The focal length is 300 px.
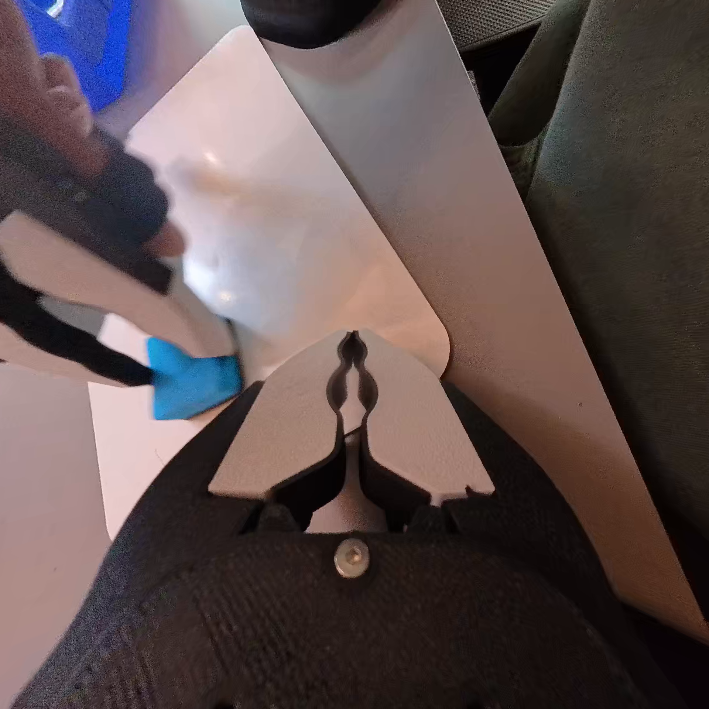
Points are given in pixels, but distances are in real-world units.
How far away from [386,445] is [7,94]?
0.145m

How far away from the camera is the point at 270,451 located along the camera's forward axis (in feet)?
0.238

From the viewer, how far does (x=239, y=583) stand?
0.154 feet

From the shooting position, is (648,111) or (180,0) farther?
(180,0)

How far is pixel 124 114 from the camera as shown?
10.93 inches

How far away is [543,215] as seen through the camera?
0.133m

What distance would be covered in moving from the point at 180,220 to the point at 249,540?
9.35 inches

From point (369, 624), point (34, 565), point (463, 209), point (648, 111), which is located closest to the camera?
point (369, 624)

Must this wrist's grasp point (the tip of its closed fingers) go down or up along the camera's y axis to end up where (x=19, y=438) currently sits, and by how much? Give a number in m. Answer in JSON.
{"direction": "down", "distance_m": 0.076}

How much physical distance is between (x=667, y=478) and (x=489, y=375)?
0.064 meters

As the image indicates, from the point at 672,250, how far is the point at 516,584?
0.108 m

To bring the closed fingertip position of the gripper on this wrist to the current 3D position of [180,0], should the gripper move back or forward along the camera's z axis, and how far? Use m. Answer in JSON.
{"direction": "forward", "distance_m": 0.138}

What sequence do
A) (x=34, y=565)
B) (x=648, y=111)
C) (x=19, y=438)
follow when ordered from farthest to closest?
1. (x=19, y=438)
2. (x=34, y=565)
3. (x=648, y=111)

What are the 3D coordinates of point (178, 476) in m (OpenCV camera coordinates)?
(-0.039, 0.027, 0.067)

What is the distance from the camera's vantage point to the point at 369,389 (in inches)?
3.81

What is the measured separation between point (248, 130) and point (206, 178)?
45mm

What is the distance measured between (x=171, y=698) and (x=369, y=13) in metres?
0.305

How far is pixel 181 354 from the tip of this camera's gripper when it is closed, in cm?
9.7

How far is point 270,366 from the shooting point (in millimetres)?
165

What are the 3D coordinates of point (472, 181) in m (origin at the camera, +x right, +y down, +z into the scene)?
(0.058, -0.085, 0.145)

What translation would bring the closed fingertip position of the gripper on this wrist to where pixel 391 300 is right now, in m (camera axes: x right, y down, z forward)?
(0.019, -0.018, 0.003)

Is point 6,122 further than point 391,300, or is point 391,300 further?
point 391,300

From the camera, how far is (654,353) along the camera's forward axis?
0.099 m

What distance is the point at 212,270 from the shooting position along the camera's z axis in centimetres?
19.6

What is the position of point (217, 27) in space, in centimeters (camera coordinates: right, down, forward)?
(-11.5, -27.6, 25.0)

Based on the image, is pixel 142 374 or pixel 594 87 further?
pixel 142 374

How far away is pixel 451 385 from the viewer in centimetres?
9.5
